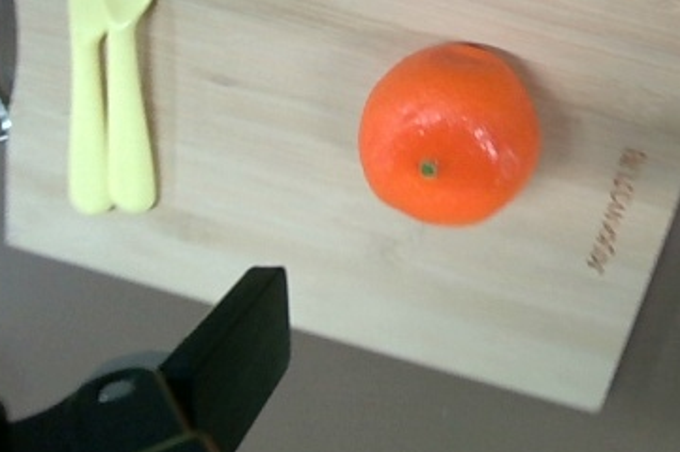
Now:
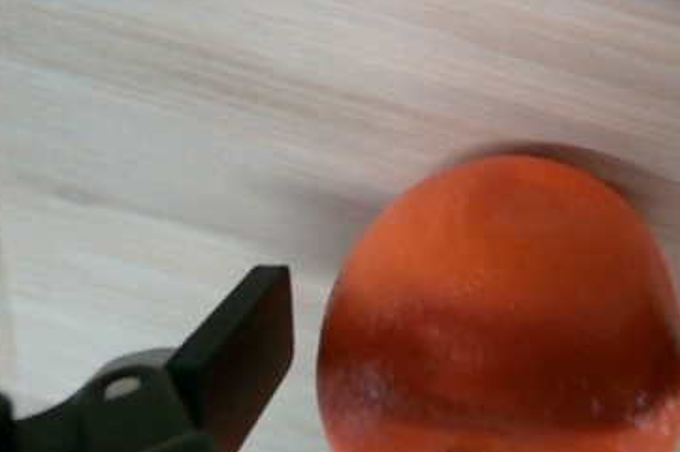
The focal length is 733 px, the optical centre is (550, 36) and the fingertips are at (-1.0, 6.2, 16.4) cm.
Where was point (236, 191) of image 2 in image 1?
[309, 75]
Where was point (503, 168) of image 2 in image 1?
[450, 49]
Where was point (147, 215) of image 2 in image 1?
[260, 91]
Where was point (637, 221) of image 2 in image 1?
[512, 73]
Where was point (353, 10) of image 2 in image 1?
out of view
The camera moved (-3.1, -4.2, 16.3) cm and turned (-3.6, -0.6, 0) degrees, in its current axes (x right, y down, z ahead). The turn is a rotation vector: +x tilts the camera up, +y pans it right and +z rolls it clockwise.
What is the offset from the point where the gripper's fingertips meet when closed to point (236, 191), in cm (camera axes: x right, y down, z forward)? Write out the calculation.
Match in image 1: (309, 75)
Lens distortion: small
With the camera's turn undone = (309, 75) rotated by (3.6, 0.6, 0) degrees = (318, 29)
Shift in y = 29 - 191 = -162 px
Pixels from centre = 29 - 36 = -7 px
Depth = (focal length × move down - pixels from centre × move ahead) / shift = (733 × (-4.2) - (-7) × 16.3) / (-162) = (-3078.6 - (-114.1)) / (-162) = -2964.5 / (-162) = 18.3 cm
Right of the camera = (x - centre x) × depth / focal length = (236 - 550) × 18.3 / 733 = -7.8 cm
Down from the camera = (y - centre y) × depth / focal length = (191 - 36) × 18.3 / 733 = 3.9 cm
From the fingertips = (right, down, depth) - fingertips = (-7.8, 3.9, 18.3) - (-1.0, 6.2, 16.4) = (-6.8, -2.3, 1.9) cm
Would the fingertips close on that exact spot? no
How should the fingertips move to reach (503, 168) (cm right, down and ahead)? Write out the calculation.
Match in image 1: (450, 49)
Lens distortion: small
With the camera's turn undone = (450, 49) rotated by (3.6, 0.6, 0) degrees = (458, 3)
Shift in y = 3 - 168 = -165 px
Pixels from centre = 3 - 36 = -33 px
Depth = (focal length × move down - pixels from centre × move ahead) / shift = (733 × (-4.2) - (-33) × 16.3) / (-165) = (-3078.6 - (-537.9)) / (-165) = -2540.7 / (-165) = 15.4 cm
Right of the camera = (x - centre x) × depth / focal length = (503 - 550) × 15.4 / 733 = -1.0 cm
Down from the camera = (y - centre y) × depth / focal length = (168 - 36) × 15.4 / 733 = 2.8 cm
From the fingertips = (right, down, depth) - fingertips = (-1.0, 2.8, 15.4) - (-1.0, 6.2, 16.4) = (0.0, -3.4, -1.0) cm
Would the fingertips close on that exact spot? no
